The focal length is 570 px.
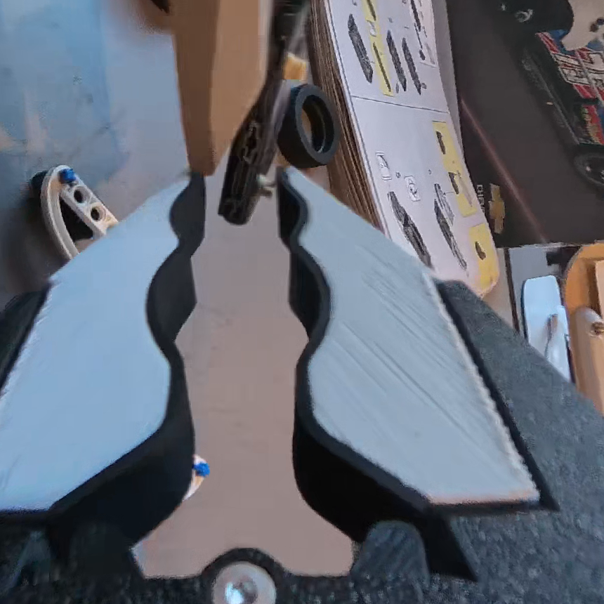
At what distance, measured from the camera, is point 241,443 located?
0.248 m

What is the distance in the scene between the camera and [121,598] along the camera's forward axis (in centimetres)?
5.4

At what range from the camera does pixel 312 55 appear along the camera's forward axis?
0.305m

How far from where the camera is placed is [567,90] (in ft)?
1.501

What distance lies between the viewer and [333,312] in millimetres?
93

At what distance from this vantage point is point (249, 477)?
0.252 meters

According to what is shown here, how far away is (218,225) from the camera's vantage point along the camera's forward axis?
0.239 meters
